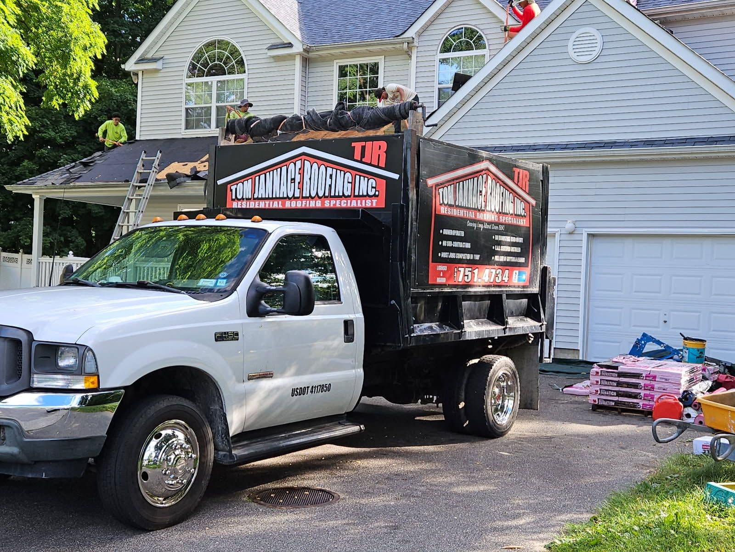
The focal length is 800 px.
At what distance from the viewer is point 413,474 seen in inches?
266

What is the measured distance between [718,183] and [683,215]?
29.4 inches

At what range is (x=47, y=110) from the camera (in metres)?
27.1

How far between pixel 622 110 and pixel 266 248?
980 centimetres

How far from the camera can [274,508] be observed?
5656 mm

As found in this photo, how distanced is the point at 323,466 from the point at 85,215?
2433 cm

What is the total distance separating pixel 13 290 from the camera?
575 cm

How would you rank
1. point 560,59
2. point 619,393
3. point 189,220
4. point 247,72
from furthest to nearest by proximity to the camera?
point 247,72
point 560,59
point 619,393
point 189,220

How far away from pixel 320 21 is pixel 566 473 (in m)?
16.4

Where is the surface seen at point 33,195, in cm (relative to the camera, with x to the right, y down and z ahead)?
(-805, -195, 1933)

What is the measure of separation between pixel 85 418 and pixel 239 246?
6.25 feet

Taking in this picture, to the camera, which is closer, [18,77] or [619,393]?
[619,393]

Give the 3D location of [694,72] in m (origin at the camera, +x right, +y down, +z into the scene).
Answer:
(5.40, -3.36, 13.23)

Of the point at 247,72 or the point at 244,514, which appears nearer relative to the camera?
the point at 244,514

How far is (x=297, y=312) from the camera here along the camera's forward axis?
5652 mm

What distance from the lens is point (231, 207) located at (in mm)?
7930

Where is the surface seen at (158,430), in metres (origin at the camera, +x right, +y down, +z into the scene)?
(-1.31, 0.97, 5.01)

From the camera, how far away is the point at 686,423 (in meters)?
6.16

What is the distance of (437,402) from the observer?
881cm

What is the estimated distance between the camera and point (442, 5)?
59.2ft

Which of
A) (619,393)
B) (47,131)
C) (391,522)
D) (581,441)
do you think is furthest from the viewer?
(47,131)

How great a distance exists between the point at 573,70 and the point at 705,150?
2772 millimetres
